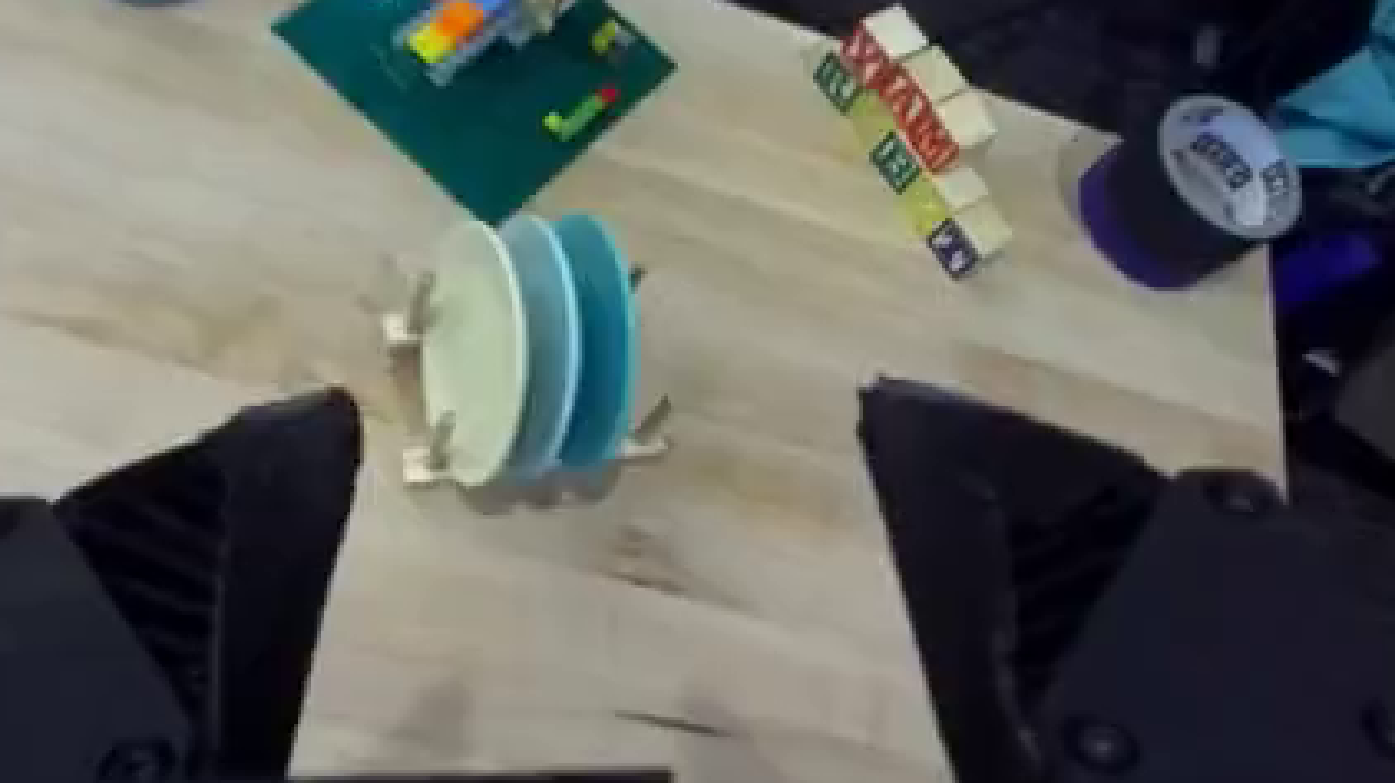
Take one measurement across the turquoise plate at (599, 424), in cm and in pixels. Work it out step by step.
True span ≈ 10.5 cm
Edge pixels: (593, 219), (600, 463)
Apparent span = √((600 − 593)² + (463 − 219)²) = 244 px
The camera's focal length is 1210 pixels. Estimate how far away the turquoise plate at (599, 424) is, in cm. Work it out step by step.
Distance = focal length × true span / apparent span = 1210 × 10.5 / 244 = 52.1 cm
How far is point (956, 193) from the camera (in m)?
0.676
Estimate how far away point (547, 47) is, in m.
0.675
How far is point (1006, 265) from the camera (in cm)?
70.5
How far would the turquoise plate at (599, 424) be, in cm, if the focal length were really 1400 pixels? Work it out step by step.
Distance = focal length × true span / apparent span = 1400 × 10.5 / 244 = 60.2 cm
